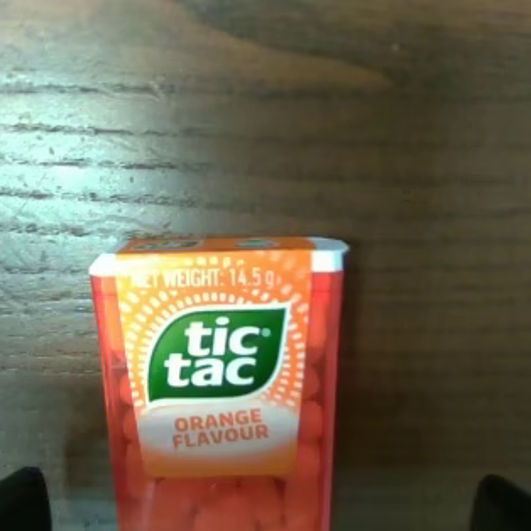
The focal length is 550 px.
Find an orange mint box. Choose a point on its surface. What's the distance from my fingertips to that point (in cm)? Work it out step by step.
Where the fingertips would meet: pixel (249, 508), depth ≈ 9.6 cm
Orange mint box: pixel (217, 306), depth ≈ 8.0 cm
Ahead = object depth - fingertip depth = 8.0 - 9.6 = -1.6 cm
Right of the fingertips ≈ -0.5 cm
Down from the fingertips ≈ -3.6 cm
Straight-line distance = sqrt(ahead^2 + right^2 + down^2) = sqrt((-1.6)^2 + (-0.5)^2 + (-3.6)^2) = 4.0 cm
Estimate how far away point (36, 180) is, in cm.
9.1
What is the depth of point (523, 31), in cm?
8.9
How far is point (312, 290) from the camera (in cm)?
8.0
